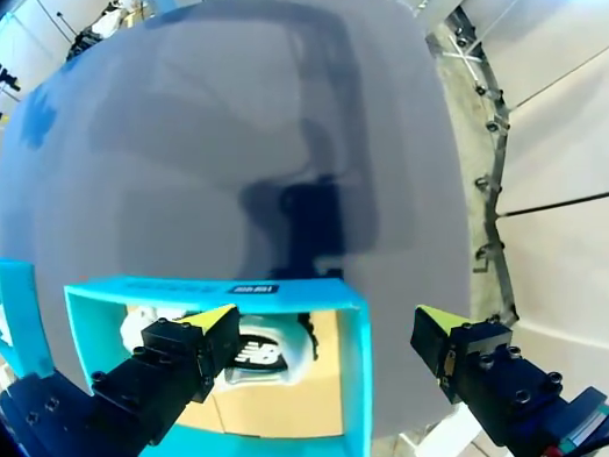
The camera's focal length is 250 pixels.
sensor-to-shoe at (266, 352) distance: 27.1 centimetres
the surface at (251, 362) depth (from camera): 26.8 centimetres
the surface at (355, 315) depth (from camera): 22.1 centimetres
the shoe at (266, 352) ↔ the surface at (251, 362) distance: 2.4 centimetres
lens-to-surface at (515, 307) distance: 100.8 centimetres
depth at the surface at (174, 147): 35.2 centimetres
